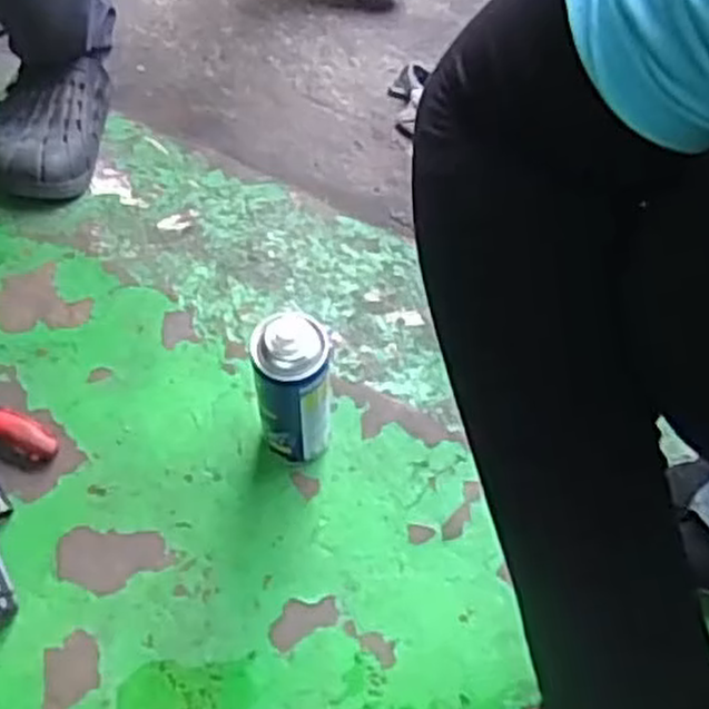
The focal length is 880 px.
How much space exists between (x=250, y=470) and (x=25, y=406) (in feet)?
0.637

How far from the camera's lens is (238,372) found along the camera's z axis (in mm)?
730

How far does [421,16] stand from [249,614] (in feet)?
2.879

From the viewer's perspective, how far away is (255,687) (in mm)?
619

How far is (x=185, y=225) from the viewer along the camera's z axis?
0.823 m

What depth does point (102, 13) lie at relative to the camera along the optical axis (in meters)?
0.836

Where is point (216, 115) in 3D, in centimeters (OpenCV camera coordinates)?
(-16.3, -28.1, 99.3)

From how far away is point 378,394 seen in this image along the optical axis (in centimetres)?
72.5

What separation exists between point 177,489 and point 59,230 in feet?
0.915

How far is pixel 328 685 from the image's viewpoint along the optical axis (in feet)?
2.038

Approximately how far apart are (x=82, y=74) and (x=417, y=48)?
0.454 metres

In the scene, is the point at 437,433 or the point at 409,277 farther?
the point at 409,277

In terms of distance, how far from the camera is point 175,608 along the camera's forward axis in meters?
0.637

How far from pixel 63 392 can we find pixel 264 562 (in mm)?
216

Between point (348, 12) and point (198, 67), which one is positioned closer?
point (198, 67)

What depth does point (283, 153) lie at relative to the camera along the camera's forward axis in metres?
0.960

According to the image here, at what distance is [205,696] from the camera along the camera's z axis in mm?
614

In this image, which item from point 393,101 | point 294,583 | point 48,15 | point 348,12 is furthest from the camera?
point 348,12

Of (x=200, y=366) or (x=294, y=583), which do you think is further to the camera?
(x=200, y=366)

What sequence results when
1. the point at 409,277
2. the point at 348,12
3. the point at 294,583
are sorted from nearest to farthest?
the point at 294,583 → the point at 409,277 → the point at 348,12

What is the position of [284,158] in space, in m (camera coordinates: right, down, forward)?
(-0.079, -0.220, 0.957)

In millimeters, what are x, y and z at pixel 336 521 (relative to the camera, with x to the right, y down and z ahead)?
(-15, 119, 673)

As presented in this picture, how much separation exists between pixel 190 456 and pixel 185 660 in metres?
0.144
